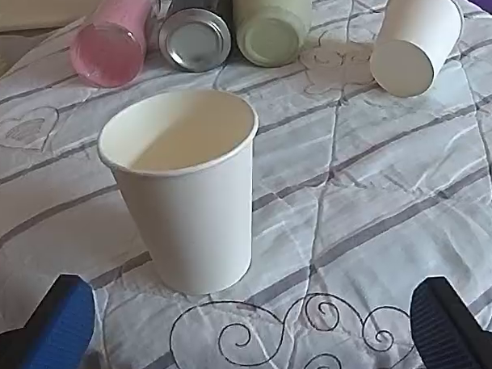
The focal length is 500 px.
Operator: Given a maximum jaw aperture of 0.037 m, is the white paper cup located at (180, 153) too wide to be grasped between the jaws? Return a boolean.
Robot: true
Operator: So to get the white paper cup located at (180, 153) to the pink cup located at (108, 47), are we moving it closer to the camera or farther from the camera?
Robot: farther
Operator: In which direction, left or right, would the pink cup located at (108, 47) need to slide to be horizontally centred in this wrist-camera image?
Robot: right
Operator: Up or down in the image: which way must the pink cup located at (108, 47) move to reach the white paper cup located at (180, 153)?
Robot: down
